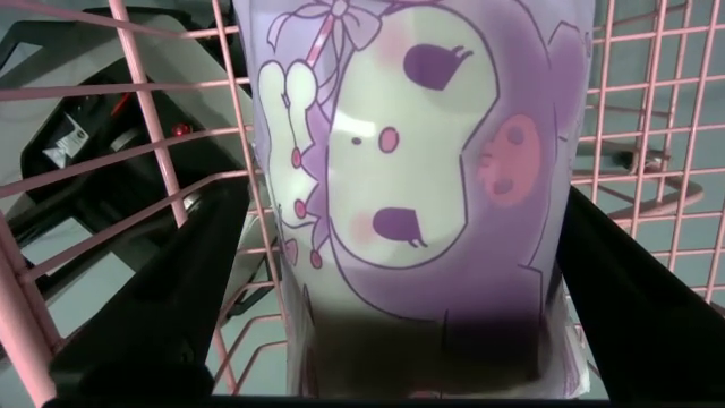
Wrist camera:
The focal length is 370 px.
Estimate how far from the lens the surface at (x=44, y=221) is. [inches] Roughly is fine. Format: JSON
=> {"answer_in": 27}
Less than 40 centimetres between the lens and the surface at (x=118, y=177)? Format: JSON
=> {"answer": false}
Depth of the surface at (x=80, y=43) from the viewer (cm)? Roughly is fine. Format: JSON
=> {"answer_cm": 57}
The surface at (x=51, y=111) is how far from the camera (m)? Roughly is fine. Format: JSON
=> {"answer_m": 0.61}
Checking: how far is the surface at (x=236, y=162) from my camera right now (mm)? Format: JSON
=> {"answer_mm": 599}
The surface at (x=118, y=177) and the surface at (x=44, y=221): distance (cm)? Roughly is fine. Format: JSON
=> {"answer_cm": 17}
